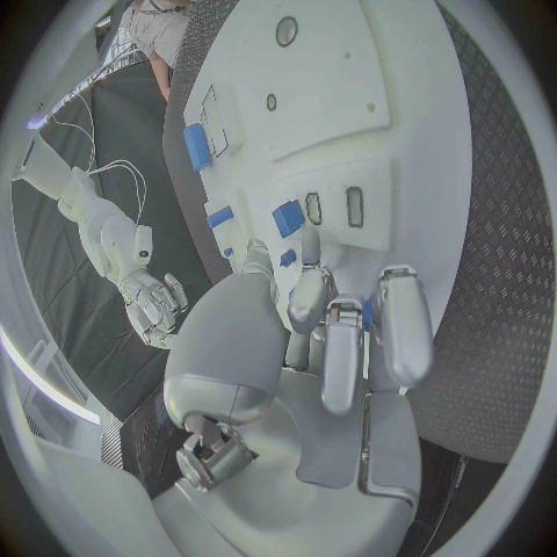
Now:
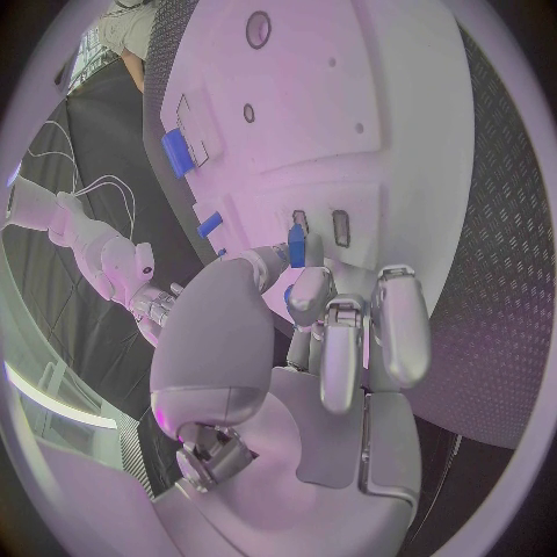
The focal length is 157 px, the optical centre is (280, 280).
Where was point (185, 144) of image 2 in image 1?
[205, 138]
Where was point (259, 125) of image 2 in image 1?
[280, 113]
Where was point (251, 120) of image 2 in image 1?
[273, 108]
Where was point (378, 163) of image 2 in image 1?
[389, 140]
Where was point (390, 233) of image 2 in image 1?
[402, 211]
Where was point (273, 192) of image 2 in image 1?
[287, 178]
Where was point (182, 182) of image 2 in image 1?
[196, 178]
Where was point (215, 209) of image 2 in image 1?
[226, 203]
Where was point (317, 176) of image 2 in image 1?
[331, 159]
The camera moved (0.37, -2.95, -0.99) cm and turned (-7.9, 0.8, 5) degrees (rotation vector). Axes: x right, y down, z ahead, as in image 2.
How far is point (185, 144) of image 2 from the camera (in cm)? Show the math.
Match in image 1: (205, 138)
Lens distortion: too large to triangulate
Depth by eye ≈ 17.2 cm
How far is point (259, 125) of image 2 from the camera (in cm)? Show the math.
Match in image 1: (280, 113)
Lens distortion: small
Corrected for the turn = (280, 113) rotated by (7.9, -0.8, -5) degrees = (259, 59)
Shift in y = 59 - 125 = -66 px
Pixels from centre = 59 - 280 = -221 px
Depth = (focal length * move down - pixels from centre * move ahead) / shift = (157 * (-2.95) - (-221) * (-0.99)) / (-66) = (-463.15 - 218.79) / (-66) = -681.94 / (-66) = 10.3 cm
